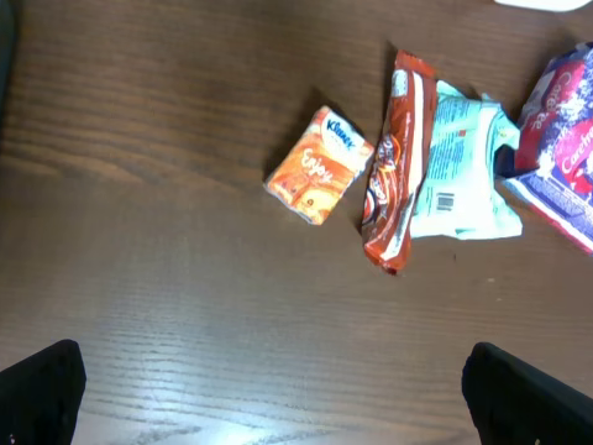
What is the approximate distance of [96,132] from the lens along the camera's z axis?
29.1 cm

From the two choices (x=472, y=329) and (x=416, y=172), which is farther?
(x=472, y=329)

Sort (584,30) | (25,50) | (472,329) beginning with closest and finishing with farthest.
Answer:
(25,50)
(472,329)
(584,30)

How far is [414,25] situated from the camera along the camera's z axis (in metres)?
0.34

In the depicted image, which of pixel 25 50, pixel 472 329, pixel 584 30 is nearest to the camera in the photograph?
pixel 25 50

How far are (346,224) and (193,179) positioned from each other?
0.411 ft

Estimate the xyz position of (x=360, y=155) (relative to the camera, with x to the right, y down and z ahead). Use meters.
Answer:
(0.046, -0.050, 0.301)

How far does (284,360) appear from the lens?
313 millimetres

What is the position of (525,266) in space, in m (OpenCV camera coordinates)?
(0.194, 0.037, 0.352)

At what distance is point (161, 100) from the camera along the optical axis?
30.1 centimetres

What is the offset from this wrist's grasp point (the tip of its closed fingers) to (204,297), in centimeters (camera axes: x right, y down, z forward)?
(-6.4, 2.3, 20.8)

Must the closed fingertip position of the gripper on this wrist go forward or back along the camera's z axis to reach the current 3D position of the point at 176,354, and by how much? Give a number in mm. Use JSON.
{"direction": "forward", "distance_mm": 203}

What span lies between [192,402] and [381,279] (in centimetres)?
17.5

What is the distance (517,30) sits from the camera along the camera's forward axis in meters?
0.36

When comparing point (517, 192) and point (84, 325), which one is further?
point (517, 192)

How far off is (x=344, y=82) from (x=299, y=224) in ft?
0.40

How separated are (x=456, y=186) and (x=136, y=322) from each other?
0.26 m

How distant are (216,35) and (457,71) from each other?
0.664 feet

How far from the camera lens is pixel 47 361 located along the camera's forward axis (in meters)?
0.08

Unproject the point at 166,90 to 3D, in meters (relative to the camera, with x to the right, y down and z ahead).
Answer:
(-0.100, -0.101, 0.302)

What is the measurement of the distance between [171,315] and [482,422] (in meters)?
0.25

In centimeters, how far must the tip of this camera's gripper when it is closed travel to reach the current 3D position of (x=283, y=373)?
23.3

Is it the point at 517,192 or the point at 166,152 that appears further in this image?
the point at 517,192

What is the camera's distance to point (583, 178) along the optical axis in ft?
0.97

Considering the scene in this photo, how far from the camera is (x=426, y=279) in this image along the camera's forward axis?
336 mm

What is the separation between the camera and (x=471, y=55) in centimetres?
34.9

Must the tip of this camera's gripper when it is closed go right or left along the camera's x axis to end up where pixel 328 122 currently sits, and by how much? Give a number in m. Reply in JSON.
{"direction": "right", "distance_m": 0.029}
